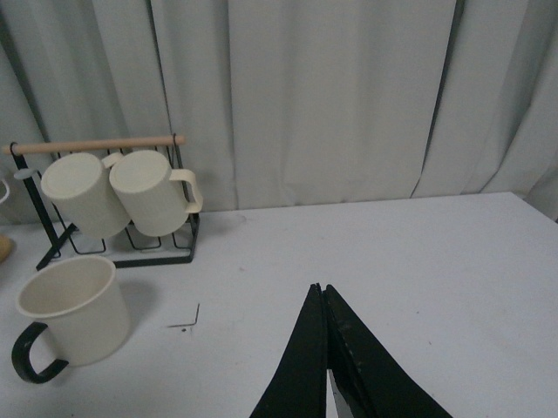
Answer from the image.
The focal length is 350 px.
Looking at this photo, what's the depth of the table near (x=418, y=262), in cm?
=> That's 52.1cm.
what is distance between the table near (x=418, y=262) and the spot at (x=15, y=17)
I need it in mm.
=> Somewhere around 642mm.
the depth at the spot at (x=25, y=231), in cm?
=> Estimated at 61.7cm.
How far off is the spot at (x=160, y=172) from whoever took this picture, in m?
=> It's about 0.435m away.
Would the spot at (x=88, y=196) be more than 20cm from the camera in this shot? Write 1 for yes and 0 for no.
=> 1
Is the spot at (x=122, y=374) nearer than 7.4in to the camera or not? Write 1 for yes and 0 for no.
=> 0
